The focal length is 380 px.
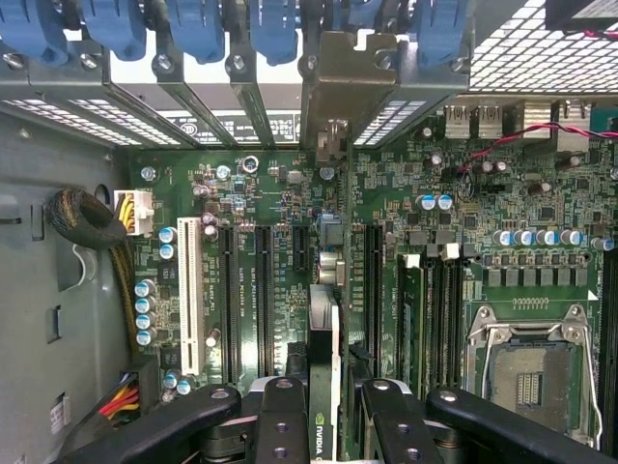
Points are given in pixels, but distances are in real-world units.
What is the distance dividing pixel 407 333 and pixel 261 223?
10.6 centimetres

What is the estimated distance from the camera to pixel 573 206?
0.22 metres

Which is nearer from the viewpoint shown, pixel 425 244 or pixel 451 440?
pixel 451 440

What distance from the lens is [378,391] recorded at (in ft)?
0.34

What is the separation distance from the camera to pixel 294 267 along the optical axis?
21.7cm

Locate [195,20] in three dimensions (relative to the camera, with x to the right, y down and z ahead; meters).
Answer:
(-0.027, -0.051, 0.089)

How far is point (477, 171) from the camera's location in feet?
0.70

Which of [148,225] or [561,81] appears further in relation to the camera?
[148,225]

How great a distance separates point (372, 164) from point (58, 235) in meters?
0.16

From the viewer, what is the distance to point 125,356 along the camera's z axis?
0.705 ft

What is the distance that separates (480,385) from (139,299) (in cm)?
20.4

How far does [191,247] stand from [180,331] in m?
0.05

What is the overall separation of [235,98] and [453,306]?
0.17 metres

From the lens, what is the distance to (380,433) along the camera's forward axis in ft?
0.27

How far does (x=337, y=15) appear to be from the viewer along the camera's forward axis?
0.322 feet

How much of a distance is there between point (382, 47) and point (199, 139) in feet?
0.38

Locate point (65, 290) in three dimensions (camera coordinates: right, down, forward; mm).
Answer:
(-106, 24, 165)

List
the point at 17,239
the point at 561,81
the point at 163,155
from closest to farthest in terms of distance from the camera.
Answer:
the point at 17,239
the point at 561,81
the point at 163,155

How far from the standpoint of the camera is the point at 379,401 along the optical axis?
0.10 metres

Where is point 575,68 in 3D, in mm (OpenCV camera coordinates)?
(106, -66, 149)

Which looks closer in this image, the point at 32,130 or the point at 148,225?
the point at 32,130

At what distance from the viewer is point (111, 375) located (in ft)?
0.66

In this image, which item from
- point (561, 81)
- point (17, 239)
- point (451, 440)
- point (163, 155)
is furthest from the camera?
point (163, 155)
